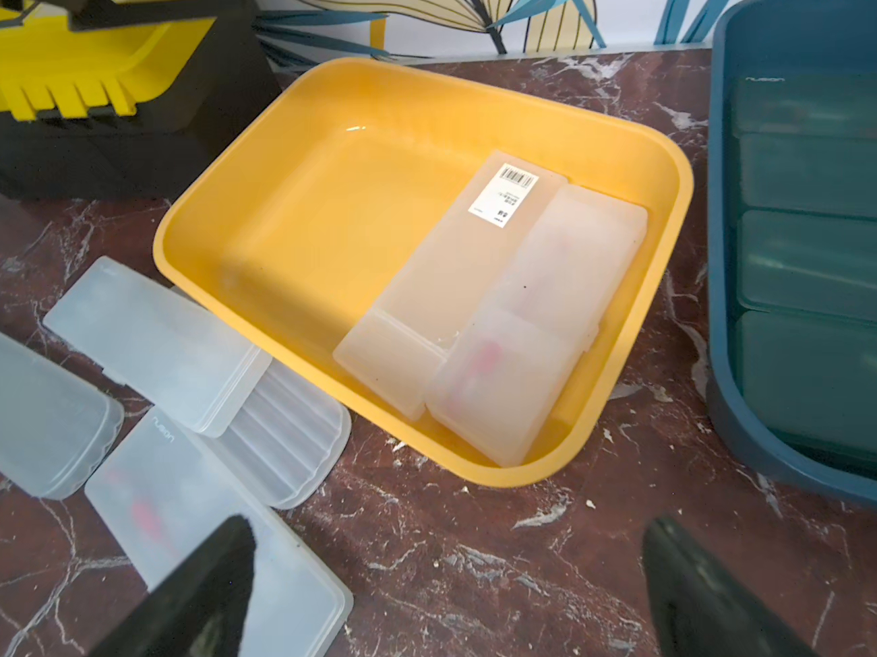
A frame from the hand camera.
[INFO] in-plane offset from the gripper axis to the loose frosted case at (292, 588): left 0.088 meters, down 0.175 meters
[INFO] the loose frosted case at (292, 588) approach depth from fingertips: 0.095 meters
